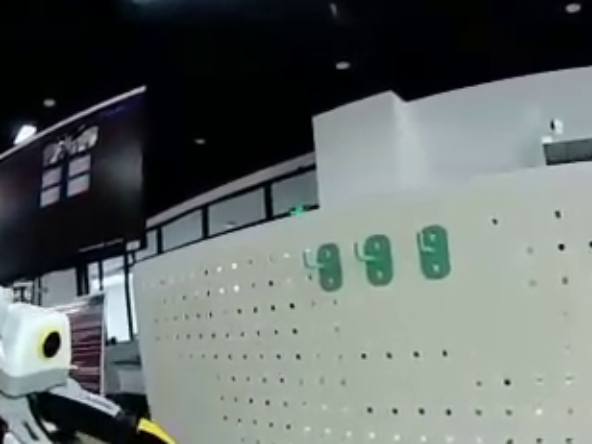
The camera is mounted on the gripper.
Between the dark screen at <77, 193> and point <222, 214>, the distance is 406.6 cm.
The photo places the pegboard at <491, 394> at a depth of 27.6 cm.
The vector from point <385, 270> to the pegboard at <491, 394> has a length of 14.0 cm.
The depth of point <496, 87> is 266.4 cm.
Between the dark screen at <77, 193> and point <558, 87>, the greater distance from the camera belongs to point <558, 87>.
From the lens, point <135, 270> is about 60.0 cm away.
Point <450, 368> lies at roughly 30.0 cm from the camera.
